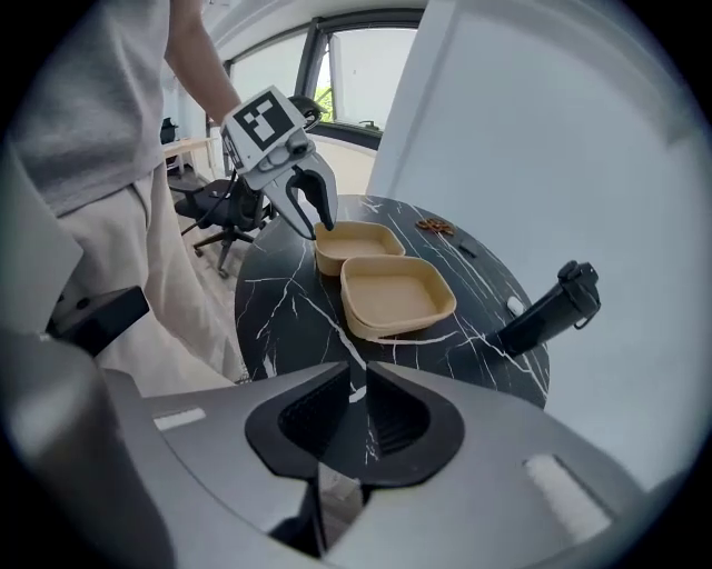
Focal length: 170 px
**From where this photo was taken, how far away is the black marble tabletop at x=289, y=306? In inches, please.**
9.0 in.

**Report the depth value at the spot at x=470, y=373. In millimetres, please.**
216 mm.

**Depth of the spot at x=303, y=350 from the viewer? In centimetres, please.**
19.4 cm.

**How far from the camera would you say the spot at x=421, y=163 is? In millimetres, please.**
582 mm.

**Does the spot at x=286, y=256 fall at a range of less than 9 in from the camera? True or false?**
False.

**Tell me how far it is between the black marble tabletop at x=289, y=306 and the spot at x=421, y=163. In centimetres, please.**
72.1 cm.

